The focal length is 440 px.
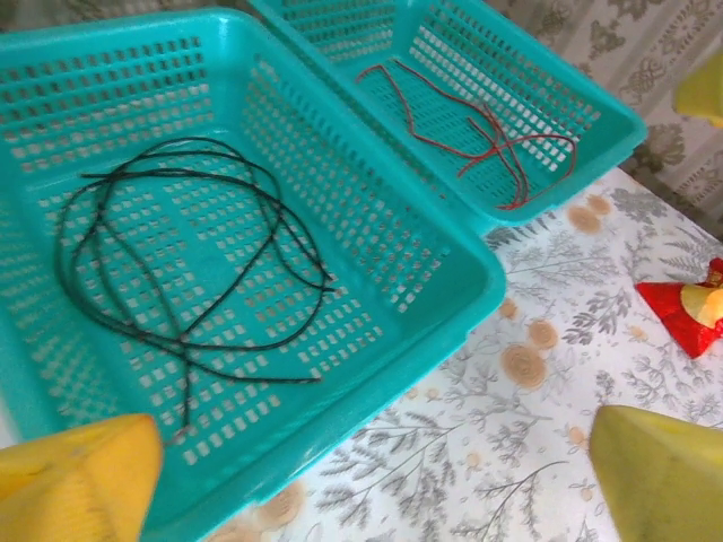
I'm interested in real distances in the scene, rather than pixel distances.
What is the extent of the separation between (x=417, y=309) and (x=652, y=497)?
266 millimetres

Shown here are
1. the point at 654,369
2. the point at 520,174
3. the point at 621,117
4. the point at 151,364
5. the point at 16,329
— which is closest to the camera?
the point at 16,329

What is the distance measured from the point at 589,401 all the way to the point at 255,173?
360mm

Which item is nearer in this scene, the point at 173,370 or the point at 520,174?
the point at 173,370

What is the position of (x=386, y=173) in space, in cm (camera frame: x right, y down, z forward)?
(1.6, -7.2, 32.2)

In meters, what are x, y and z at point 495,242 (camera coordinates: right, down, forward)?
(0.132, -0.030, 0.447)

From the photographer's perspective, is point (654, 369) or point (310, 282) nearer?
point (310, 282)

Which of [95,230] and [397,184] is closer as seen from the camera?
[397,184]

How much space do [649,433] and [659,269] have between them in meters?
0.485

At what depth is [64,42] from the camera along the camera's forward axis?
0.321 m

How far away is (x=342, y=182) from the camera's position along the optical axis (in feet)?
1.187

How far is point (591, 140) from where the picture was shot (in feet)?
1.526

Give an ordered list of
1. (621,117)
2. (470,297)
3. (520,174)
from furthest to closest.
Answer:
1. (520,174)
2. (621,117)
3. (470,297)

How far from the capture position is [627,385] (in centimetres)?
38.4

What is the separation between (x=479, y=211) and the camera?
0.311 m

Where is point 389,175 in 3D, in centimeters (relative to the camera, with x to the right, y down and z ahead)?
(1.7, -7.0, 32.1)

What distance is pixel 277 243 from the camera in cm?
38.3

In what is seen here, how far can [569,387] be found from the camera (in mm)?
371

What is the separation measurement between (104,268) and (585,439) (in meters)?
0.398

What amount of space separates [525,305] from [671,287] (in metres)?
0.160

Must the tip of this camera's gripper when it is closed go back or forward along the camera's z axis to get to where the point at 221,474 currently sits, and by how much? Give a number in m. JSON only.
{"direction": "forward", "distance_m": 0.178}

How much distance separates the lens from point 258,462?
0.192 m

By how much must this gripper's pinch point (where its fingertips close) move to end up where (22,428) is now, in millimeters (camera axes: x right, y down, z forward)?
(-143, 30, 85)

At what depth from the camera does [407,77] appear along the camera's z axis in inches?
22.47

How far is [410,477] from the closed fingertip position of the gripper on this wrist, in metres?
0.238

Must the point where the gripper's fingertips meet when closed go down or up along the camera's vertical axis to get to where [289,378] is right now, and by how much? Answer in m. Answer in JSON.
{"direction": "down", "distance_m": 0.042}

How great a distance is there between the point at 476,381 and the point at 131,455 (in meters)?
0.306
